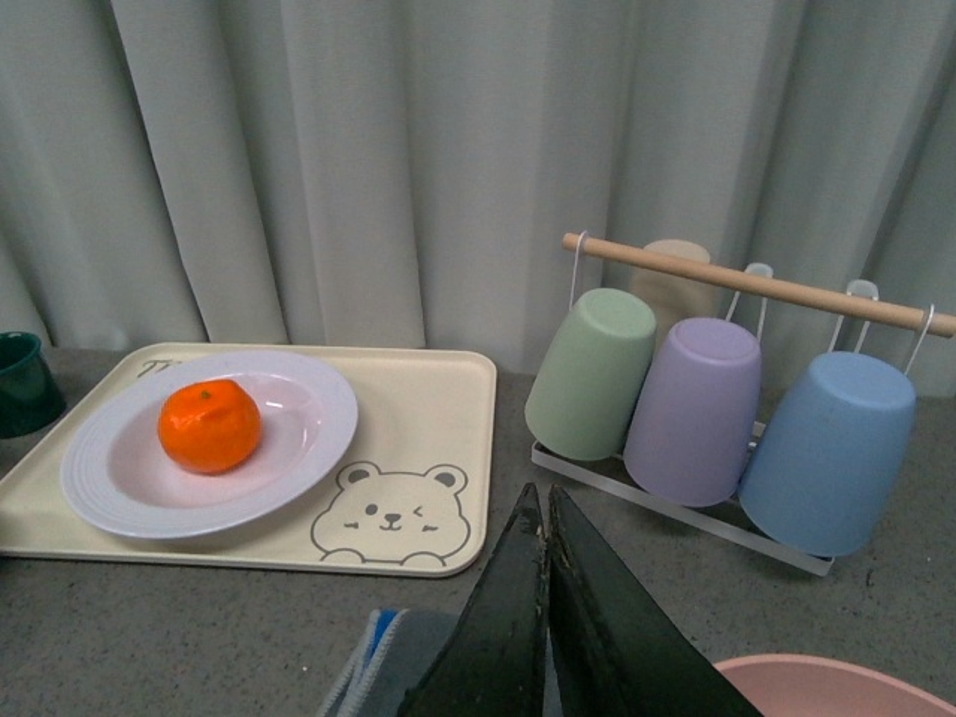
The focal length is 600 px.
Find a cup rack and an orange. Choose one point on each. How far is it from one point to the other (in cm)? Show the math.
Cup rack: pixel (725, 522), depth ≈ 42.5 cm
Orange: pixel (211, 421), depth ≈ 45.3 cm
Difference across the image ≈ 38.8 cm
Depth difference = 45.3 - 42.5 = 2.8 cm
Straight-line distance = √(difference across the image² + depth difference²) = √(38.8² + 2.8²) = 38.9 cm
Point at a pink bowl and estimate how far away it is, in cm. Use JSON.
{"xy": [787, 686], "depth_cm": 24.9}
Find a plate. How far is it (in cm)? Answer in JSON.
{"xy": [124, 486], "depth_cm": 44.2}
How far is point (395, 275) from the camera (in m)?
0.57
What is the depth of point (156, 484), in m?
0.47
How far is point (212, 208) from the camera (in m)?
0.52
